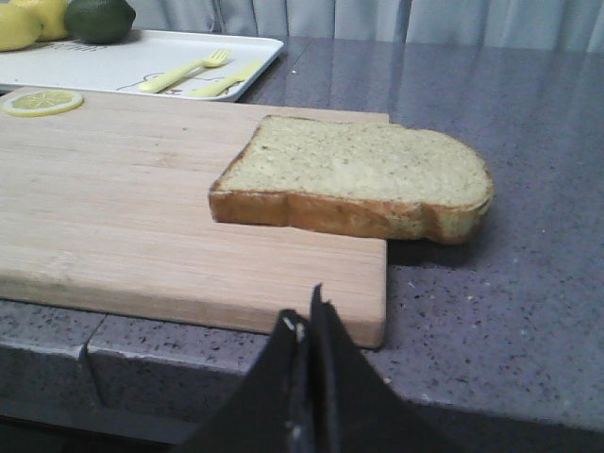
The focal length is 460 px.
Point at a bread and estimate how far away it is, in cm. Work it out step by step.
Position in the image: (365, 179)
Endpoints: (227, 168), (493, 189)
Apparent size = √((493 - 227)² + (189 - 168)²) = 267 px
Actual size ≈ 14.1 cm
Depth = focal length · actual size / apparent size = 460 · 14.1 / 267 = 24.3 cm
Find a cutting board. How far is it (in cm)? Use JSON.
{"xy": [109, 230], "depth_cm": 23.3}
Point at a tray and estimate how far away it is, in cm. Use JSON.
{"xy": [72, 63], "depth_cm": 54.1}
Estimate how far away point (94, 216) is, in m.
0.244
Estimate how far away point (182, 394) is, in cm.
19.2
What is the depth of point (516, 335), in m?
0.200
